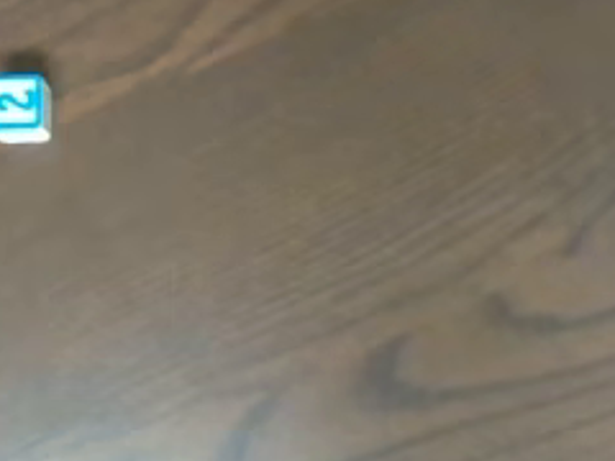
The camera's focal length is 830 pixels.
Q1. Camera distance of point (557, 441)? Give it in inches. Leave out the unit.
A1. 18.4

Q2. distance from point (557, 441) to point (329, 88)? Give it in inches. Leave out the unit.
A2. 9.0

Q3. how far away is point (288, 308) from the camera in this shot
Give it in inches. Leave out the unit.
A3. 17.9

